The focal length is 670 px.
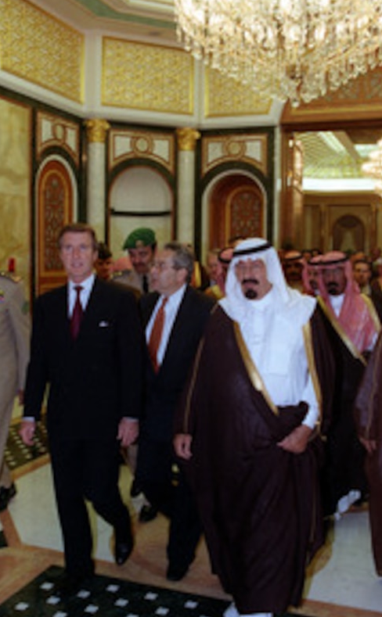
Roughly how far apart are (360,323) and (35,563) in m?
2.36

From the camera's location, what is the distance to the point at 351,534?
385cm

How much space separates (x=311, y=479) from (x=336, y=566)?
2.88 feet

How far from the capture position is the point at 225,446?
280 centimetres

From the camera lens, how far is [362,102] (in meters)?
10.9

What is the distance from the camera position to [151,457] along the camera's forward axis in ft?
11.1

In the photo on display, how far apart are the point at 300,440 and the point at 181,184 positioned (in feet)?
30.5

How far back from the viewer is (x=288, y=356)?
109 inches

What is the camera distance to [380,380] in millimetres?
3182

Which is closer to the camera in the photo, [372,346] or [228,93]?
[372,346]

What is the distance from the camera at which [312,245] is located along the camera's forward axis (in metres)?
22.9

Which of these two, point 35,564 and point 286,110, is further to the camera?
point 286,110

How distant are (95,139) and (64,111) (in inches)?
28.1

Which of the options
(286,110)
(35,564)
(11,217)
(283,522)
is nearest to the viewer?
(283,522)

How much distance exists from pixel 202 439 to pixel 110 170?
8.86 meters

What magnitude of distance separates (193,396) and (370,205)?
66.7 feet

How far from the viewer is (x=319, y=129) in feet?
36.8

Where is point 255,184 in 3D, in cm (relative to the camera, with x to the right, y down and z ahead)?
(113, -218, 1181)

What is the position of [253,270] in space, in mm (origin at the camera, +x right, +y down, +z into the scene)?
(264, -159, 2863)

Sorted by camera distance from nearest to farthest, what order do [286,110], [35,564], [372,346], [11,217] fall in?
[35,564]
[372,346]
[11,217]
[286,110]

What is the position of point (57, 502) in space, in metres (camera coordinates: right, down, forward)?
(-0.61, 0.89, 3.09)

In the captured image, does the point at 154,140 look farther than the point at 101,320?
Yes

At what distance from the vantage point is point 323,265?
4373mm
